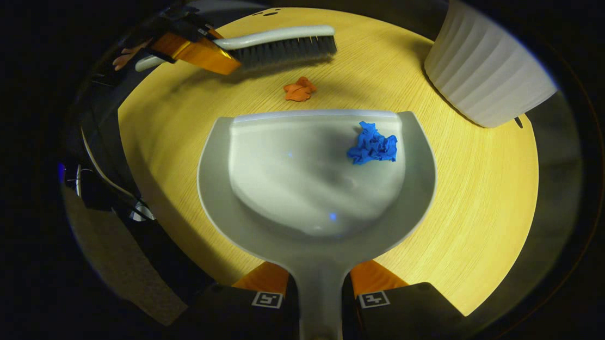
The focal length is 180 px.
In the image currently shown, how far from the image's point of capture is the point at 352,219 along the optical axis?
156 millimetres

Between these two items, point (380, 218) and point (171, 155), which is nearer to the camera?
point (380, 218)

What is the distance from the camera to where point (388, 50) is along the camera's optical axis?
0.796 ft

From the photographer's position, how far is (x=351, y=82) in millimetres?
221

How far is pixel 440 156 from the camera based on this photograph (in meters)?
0.171

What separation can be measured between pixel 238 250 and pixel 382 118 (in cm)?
23.3

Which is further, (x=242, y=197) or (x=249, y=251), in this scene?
(x=242, y=197)

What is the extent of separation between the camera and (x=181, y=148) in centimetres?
22.0

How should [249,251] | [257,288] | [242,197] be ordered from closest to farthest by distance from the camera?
[257,288] < [249,251] < [242,197]

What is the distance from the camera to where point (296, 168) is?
175mm

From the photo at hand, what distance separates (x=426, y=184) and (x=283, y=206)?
138 mm

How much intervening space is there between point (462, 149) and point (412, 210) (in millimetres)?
154

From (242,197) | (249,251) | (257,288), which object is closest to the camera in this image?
(257,288)

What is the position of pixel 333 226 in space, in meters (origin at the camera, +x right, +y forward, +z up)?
(0.029, 0.156, -0.061)

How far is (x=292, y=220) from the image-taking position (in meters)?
0.163

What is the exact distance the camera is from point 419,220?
108 millimetres

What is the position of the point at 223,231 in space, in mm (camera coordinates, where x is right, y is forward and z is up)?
(-65, 122, -55)

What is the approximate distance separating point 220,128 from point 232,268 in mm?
183

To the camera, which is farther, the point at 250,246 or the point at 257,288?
the point at 250,246

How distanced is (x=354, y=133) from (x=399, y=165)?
0.062 m

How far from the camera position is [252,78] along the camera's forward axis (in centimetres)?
24.5

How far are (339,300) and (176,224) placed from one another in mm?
229

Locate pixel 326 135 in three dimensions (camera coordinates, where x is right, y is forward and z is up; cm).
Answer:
(2.4, 17.6, 4.1)
